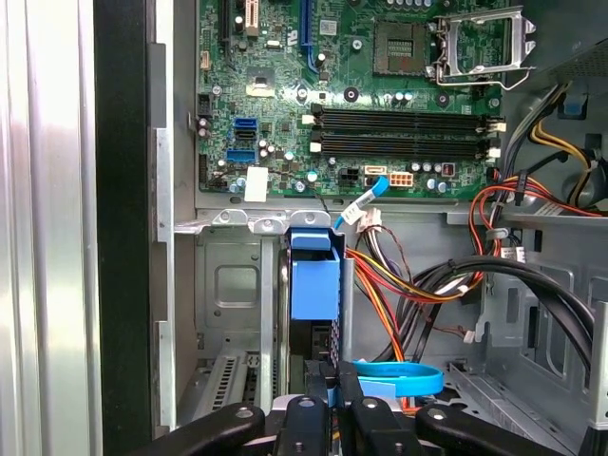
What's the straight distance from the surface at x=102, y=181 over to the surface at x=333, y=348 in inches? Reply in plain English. Straight-line distance, the surface at x=102, y=181 to the surface at x=333, y=348: 4.8 inches.
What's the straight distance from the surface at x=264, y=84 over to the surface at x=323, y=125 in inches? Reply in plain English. Straight-line distance, the surface at x=264, y=84 to the surface at x=323, y=125: 2.3 inches.
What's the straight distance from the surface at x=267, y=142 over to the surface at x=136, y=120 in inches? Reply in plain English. Straight-line distance, the surface at x=267, y=142 to the surface at x=136, y=120: 6.4 inches.
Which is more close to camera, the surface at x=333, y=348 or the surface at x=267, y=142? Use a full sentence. Of the surface at x=333, y=348 and the surface at x=267, y=142, the one in front from the camera's view is the surface at x=333, y=348.
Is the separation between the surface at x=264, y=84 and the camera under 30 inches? Yes
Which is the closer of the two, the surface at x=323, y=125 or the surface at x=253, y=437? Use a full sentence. Out of the surface at x=323, y=125 and the surface at x=253, y=437, closest to the camera is the surface at x=253, y=437.
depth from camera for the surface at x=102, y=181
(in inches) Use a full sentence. The image puts the surface at x=102, y=181 at a depth of 5.5 inches.
